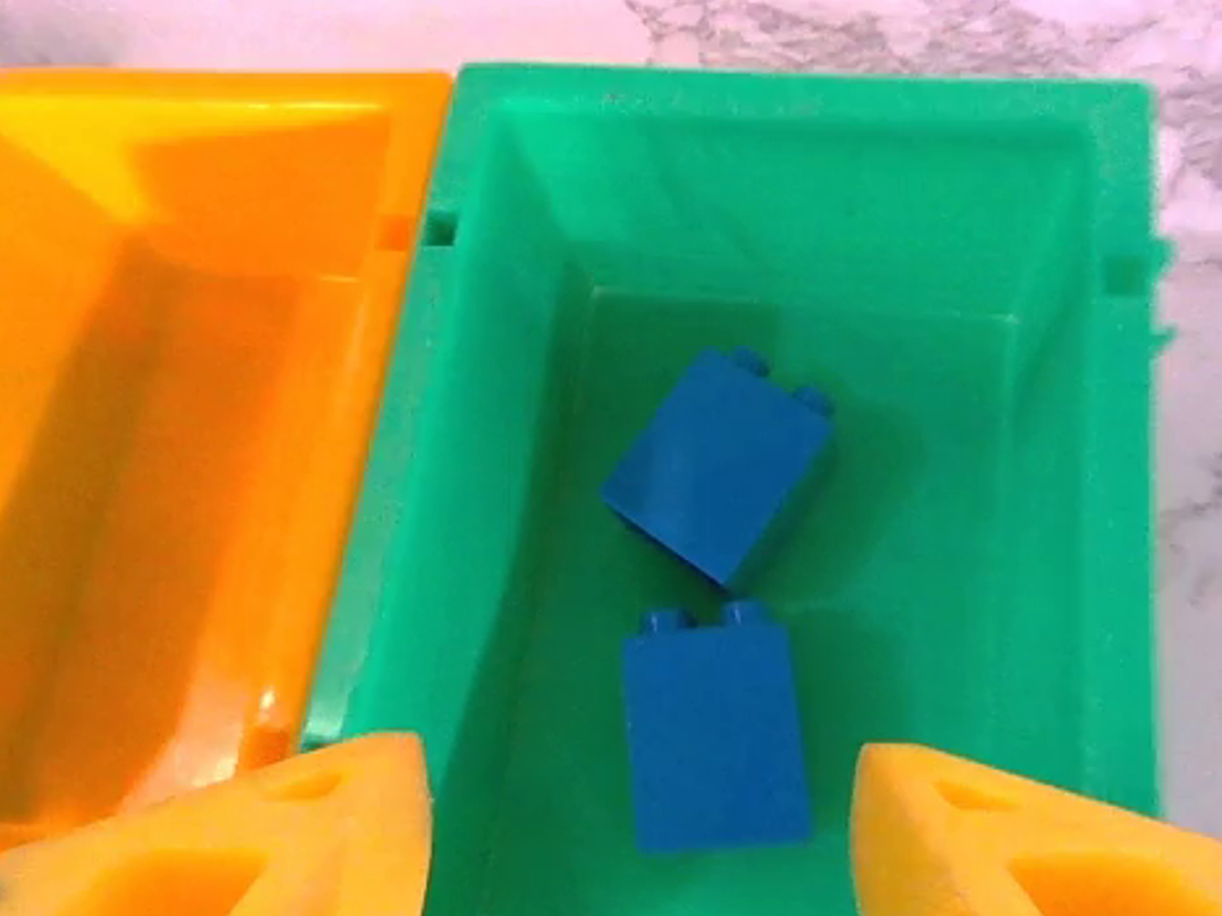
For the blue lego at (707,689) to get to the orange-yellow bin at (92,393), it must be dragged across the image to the left.
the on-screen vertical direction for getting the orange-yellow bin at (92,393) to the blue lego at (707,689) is down
